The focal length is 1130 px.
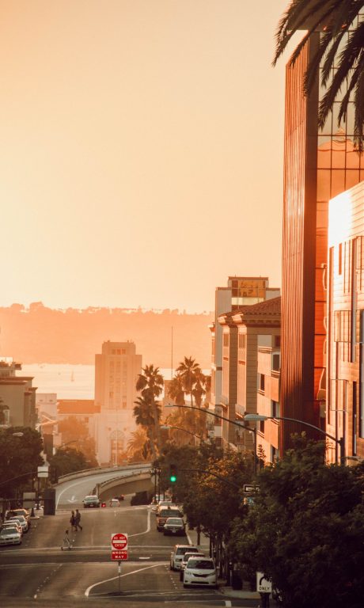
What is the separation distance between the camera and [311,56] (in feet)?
213

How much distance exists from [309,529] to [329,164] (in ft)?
136

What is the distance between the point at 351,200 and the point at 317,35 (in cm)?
2013

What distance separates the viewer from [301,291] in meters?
68.9

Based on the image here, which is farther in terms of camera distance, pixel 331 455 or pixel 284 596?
pixel 331 455

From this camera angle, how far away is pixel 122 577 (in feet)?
202

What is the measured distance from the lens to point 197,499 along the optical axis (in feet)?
220

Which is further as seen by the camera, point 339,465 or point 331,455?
point 331,455

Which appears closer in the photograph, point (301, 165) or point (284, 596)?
point (284, 596)

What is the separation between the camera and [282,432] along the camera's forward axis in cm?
7325

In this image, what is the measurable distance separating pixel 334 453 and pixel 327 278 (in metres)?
8.60

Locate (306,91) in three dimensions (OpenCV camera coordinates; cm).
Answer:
(365, -622, 3312)

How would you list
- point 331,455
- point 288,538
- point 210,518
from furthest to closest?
point 210,518 → point 331,455 → point 288,538

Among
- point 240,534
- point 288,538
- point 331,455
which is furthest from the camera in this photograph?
point 331,455

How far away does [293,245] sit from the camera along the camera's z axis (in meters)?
72.0

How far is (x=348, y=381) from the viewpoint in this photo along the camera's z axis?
4944 cm

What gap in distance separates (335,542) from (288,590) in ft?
16.7

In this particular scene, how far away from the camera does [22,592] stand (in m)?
55.8

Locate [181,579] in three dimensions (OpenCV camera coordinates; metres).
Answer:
(-0.02, 14.75, 60.69)

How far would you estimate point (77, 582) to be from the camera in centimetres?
6016

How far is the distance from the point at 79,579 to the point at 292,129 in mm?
31121

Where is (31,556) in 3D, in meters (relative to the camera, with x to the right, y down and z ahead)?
(-10.03, 16.77, 75.31)

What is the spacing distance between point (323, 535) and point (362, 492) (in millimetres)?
2437
